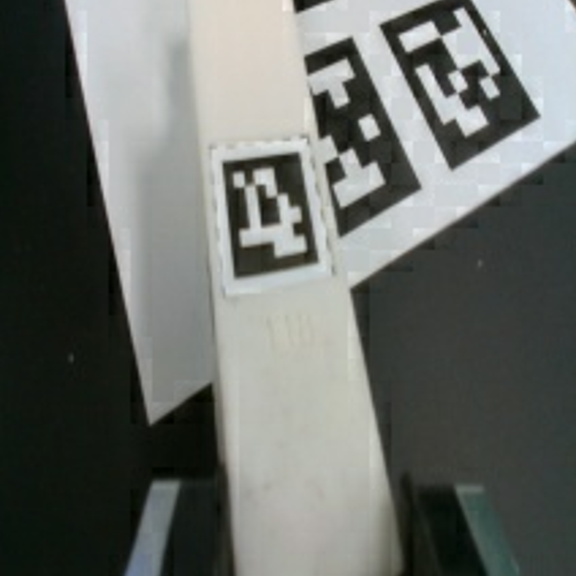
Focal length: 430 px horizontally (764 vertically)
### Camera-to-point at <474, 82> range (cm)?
about 17.3 cm

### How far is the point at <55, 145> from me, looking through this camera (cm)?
about 13.7 cm

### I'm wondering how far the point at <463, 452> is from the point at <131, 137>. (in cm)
about 11.6 cm

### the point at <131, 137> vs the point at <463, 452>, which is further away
the point at <131, 137>

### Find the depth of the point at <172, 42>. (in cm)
about 15.9 cm

